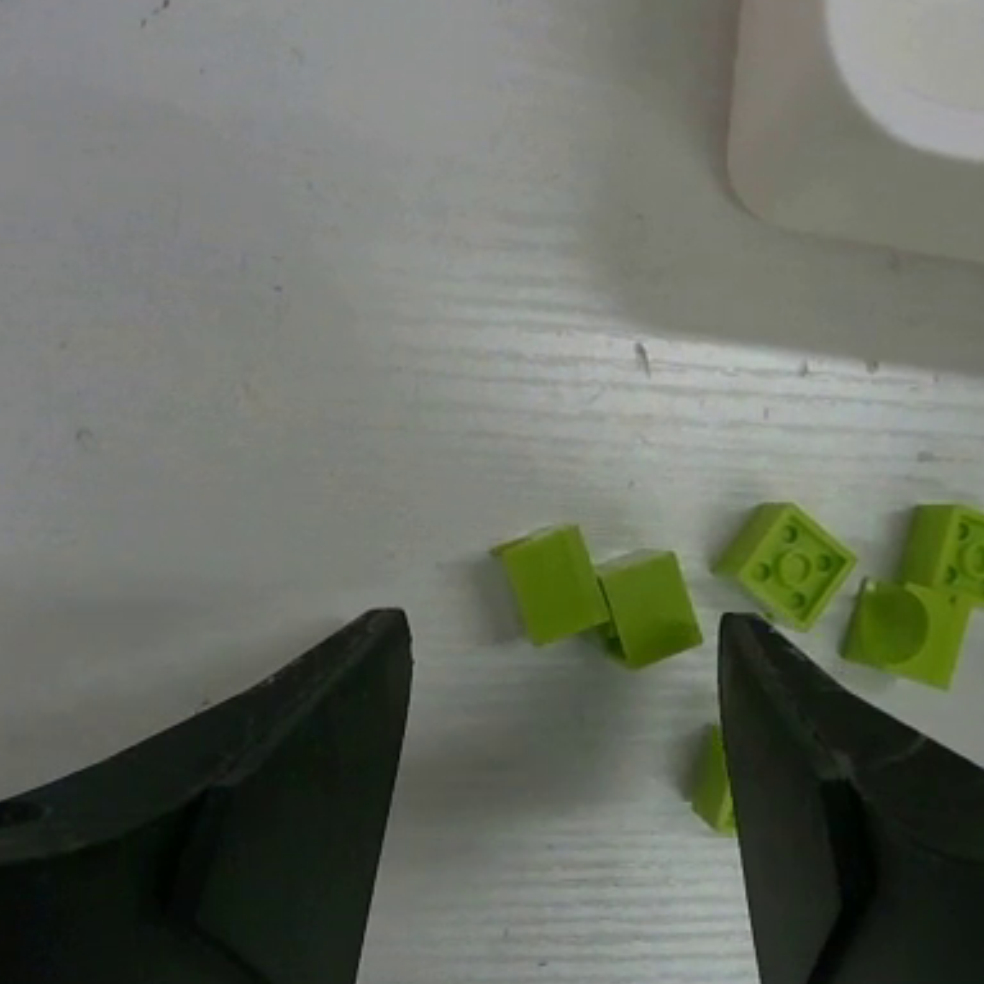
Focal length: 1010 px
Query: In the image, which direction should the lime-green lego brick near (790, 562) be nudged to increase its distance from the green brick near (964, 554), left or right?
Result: left
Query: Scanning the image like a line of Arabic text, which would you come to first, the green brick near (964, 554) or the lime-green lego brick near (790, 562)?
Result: the green brick
